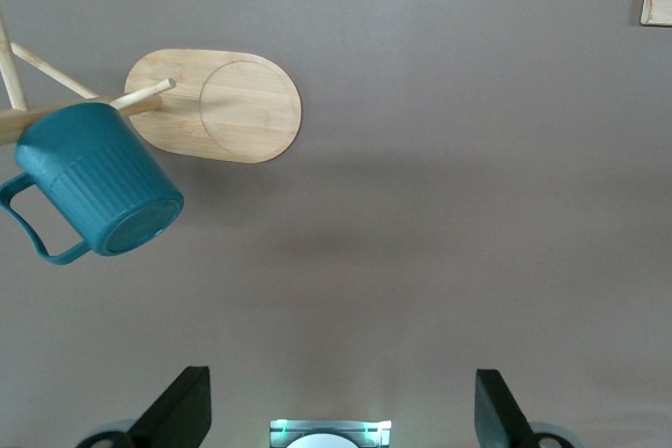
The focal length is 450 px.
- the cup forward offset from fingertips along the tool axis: 16.6 cm
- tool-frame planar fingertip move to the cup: left 20.2 cm and up 8.6 cm
